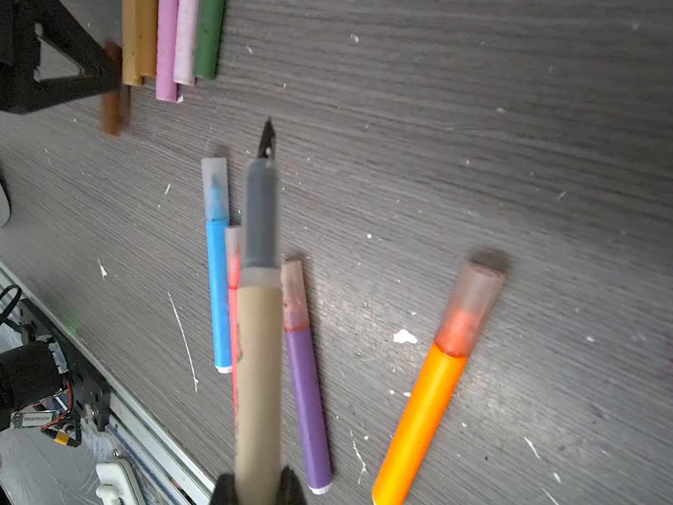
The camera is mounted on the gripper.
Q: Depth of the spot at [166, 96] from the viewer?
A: 22.4 centimetres
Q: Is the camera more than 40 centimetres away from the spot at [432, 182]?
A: no
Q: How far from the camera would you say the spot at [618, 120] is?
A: 14.7 centimetres
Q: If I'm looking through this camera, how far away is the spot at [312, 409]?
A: 21.2 centimetres
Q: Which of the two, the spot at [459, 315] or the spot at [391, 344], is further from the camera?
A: the spot at [391, 344]
